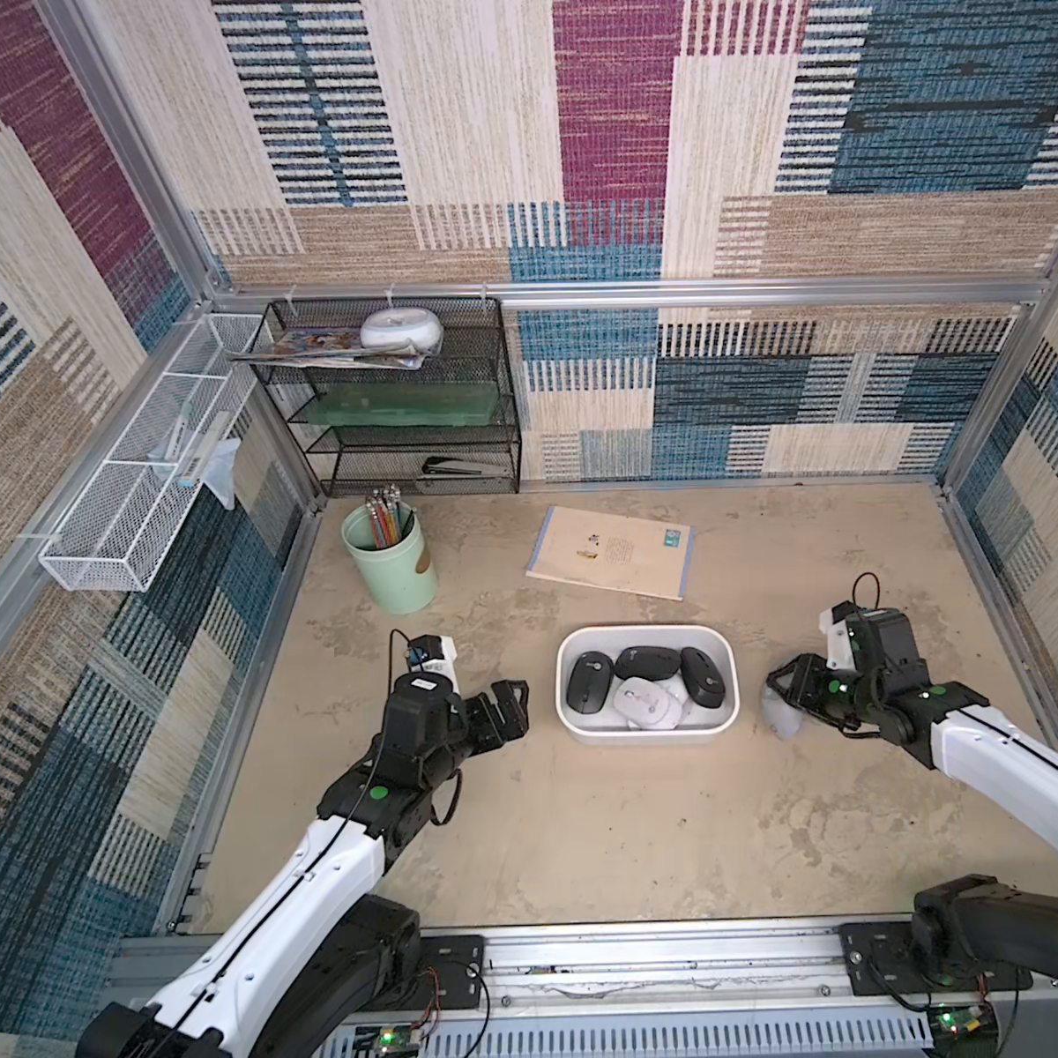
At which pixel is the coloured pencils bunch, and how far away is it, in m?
(389, 519), 0.975 m
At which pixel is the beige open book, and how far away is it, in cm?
(576, 547), 112.9 cm
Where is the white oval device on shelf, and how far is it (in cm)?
(420, 329), 89.6 cm
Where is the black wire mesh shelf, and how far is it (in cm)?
(447, 424), 94.9 cm
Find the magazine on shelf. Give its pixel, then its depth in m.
(329, 347), 0.934 m
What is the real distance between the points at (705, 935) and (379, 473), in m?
0.92
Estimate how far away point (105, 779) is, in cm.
75.7
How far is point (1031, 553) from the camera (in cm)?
105.0
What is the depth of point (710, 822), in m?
0.85
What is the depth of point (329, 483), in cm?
113.6
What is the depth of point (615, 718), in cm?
93.0
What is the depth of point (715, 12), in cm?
71.4
